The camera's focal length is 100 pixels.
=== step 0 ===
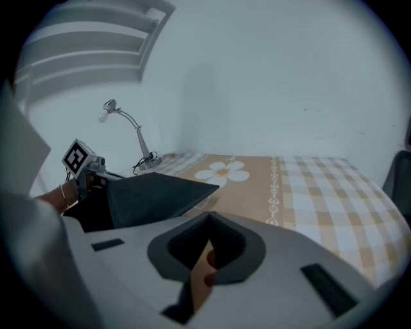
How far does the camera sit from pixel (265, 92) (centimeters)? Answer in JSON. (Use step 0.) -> {"result_cm": 27.9}
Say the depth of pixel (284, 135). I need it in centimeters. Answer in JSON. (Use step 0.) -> {"result_cm": 30.7}
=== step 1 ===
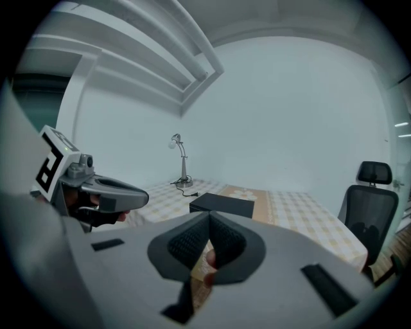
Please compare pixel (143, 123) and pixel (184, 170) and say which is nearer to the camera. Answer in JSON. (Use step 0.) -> {"result": "pixel (184, 170)"}
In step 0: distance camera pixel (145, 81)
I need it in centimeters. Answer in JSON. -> {"result_cm": 57.2}
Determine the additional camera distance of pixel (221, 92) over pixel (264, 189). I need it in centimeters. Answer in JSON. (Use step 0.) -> {"result_cm": 16.8}
